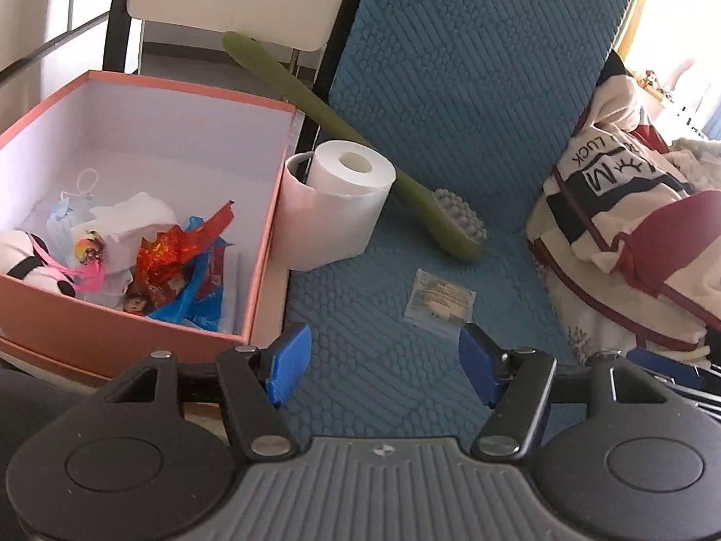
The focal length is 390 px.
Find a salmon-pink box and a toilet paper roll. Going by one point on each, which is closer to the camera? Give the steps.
Salmon-pink box: at (264, 248), depth: about 25.7 cm
Toilet paper roll: at (336, 202), depth: about 36.4 cm
Comparison: 25.7 < 36.4
Closer: salmon-pink box
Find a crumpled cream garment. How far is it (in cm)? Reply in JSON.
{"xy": [654, 238], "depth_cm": 38.9}
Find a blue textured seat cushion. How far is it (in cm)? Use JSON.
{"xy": [464, 73], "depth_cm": 46.3}
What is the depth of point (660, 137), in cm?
77.4
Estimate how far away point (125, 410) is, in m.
0.061
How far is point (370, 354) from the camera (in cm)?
36.5
